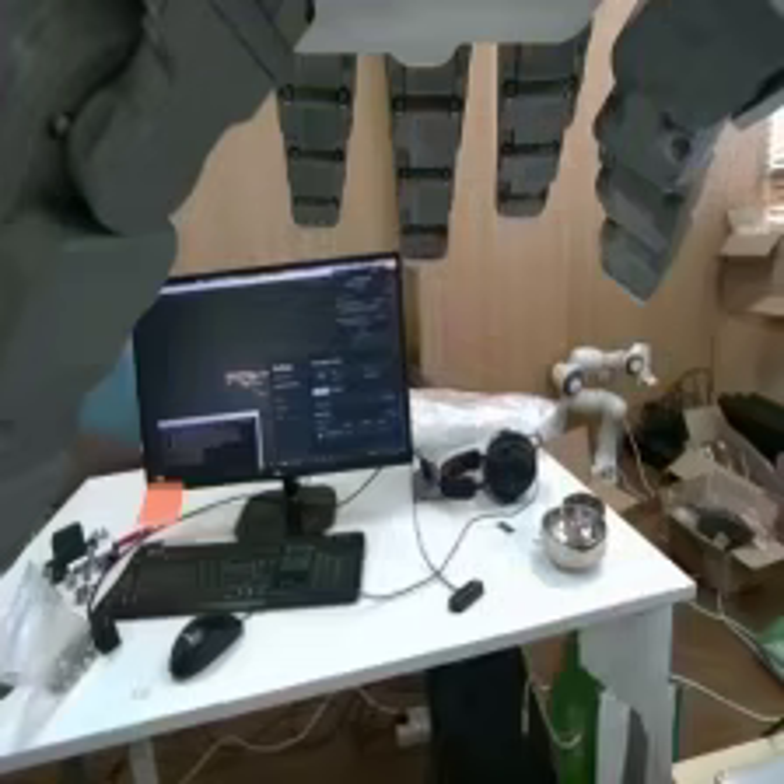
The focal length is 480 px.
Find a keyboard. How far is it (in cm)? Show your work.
Position in the image: (159, 582)
Endpoints: (115, 582), (363, 569)
Span in the image = sqrt((363 - 115)**2 + (582 - 569)**2) = 248 px
True span ~ 43.4 cm
Depth = focal length * true span / span in the image = 480 * 43.4 / 248 = 84.0 cm
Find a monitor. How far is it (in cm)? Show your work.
Position in the image: (295, 372)
Endpoints: (141, 403), (403, 388)
Span in the image = sqrt((403 - 141)**2 + (403 - 388)**2) = 262 px
True span ~ 51.9 cm
Depth = focal length * true span / span in the image = 480 * 51.9 / 262 = 95.1 cm
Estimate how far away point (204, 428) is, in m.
0.951
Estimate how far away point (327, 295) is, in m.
0.951
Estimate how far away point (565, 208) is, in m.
2.666
